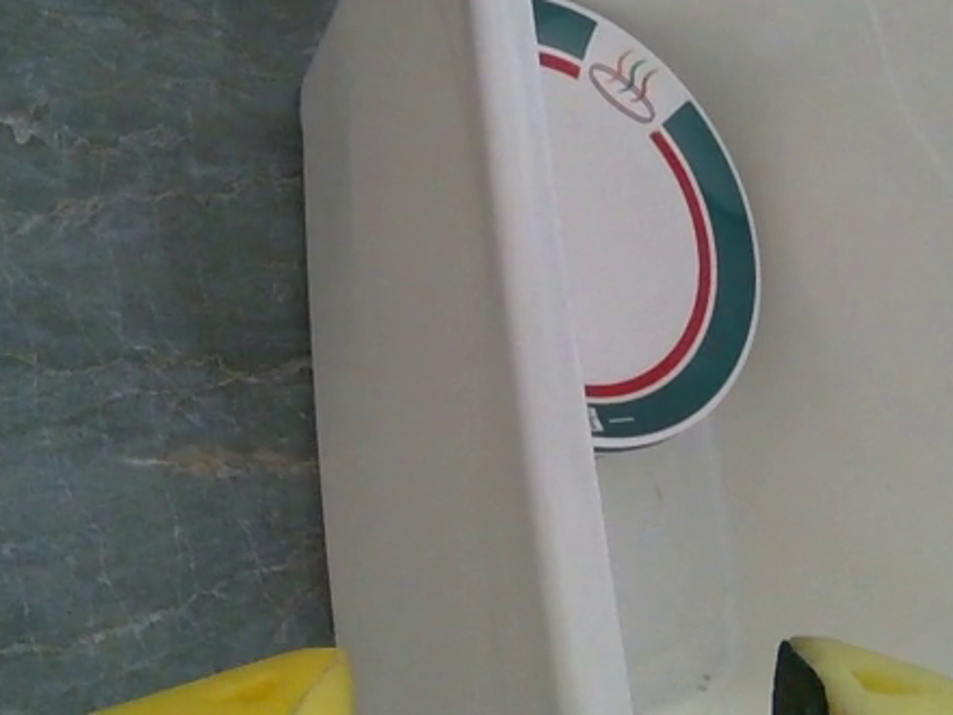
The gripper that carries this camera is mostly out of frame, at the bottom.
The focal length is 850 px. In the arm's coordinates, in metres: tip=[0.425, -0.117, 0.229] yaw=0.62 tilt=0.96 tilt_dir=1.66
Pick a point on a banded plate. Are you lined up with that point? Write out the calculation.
Banded plate: pixel (642, 239)
Spot straight below the gripper: (167, 675)
Gap right in the picture: about 0.158 m
Gap up in the picture: about 0.175 m
Picture right, in the arm's axes = (cos(yaw), sin(yaw)) = (cos(0.62), sin(0.62)) = (0.814, 0.581)
Picture up, in the arm's axes = (-sin(yaw), cos(yaw)) = (-0.581, 0.814)
Move = gap right * picture right + gap up * picture up = 0.158 * (0.814, 0.581) + 0.175 * (-0.581, 0.814) = (0.027, 0.234) m
Goal = tip + move = (0.425, -0.117) + (0.027, 0.234) = (0.452, 0.117) m
Distance to move = sqrt(0.027^2 + 0.234^2) = 0.236 m
Lined up (within 0.02 m)? 0.236 >= 0.02, so no
